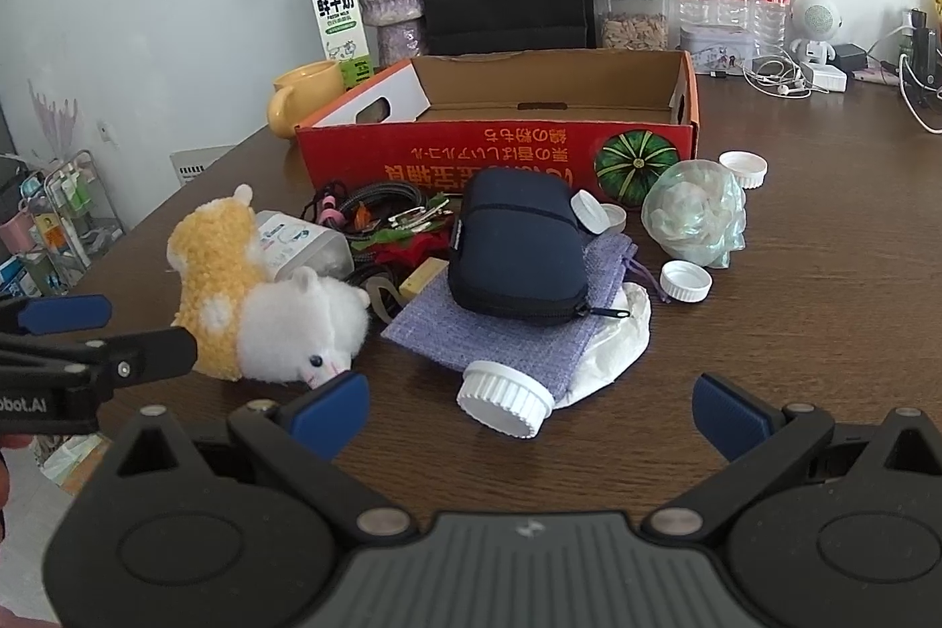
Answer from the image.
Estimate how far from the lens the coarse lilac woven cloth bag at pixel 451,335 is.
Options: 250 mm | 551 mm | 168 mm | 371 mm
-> 250 mm
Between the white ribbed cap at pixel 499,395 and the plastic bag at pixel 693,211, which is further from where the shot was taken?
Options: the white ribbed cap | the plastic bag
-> the plastic bag
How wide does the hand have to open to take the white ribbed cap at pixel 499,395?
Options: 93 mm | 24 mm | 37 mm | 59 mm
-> 37 mm
